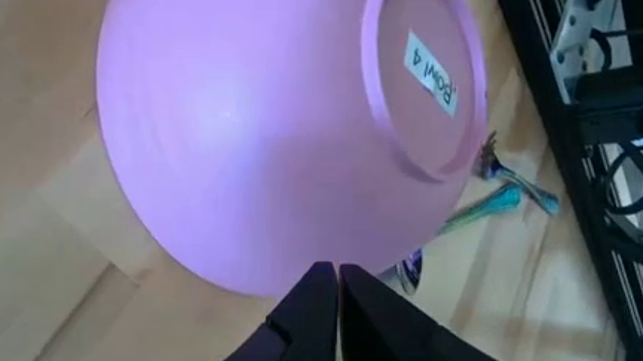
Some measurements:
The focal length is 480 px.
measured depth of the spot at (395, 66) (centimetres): 14
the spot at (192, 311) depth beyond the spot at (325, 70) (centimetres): 5
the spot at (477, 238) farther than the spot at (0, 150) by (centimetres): 20
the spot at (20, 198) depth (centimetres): 14
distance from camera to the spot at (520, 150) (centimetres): 40
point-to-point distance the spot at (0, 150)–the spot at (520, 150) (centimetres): 37
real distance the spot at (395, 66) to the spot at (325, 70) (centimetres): 2
